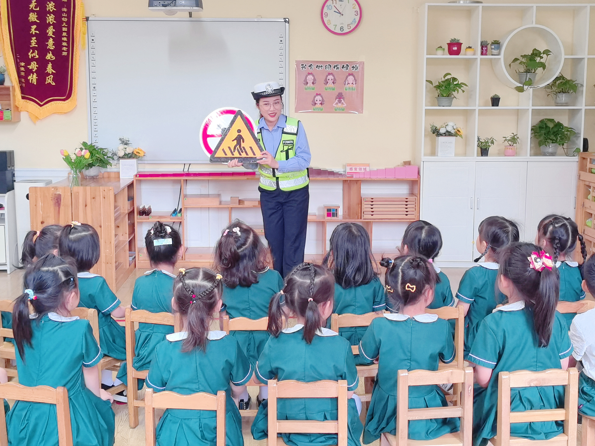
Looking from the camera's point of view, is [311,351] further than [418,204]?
No

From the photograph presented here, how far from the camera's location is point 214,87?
21.7 feet

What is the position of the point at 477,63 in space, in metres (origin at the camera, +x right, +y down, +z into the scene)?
(1.50, -1.33, 6.31)

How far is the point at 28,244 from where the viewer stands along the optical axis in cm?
381

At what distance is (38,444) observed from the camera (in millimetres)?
2414

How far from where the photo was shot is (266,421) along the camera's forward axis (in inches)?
114

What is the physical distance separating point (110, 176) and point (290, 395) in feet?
14.5

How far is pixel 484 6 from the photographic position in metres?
6.36

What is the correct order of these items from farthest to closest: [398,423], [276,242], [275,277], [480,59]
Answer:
[480,59]
[276,242]
[275,277]
[398,423]

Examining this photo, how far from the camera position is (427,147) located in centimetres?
666

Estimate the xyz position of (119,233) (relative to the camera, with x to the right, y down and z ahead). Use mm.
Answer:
(-1441, 82, 6065)

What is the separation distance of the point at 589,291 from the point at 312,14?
427cm

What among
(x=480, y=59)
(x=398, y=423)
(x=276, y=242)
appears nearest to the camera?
(x=398, y=423)

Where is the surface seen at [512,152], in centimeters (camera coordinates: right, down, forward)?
(185, -61, 647)

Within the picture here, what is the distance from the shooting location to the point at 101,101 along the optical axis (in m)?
6.60

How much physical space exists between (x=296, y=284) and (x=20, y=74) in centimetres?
491

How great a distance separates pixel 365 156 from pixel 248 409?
388 cm

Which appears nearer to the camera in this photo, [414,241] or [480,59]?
[414,241]

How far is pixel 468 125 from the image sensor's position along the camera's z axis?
261 inches

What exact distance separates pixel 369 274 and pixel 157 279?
91 cm

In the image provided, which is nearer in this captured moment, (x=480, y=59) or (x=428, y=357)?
(x=428, y=357)

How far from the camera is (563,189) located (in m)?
6.40

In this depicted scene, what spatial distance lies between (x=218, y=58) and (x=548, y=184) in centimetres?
304
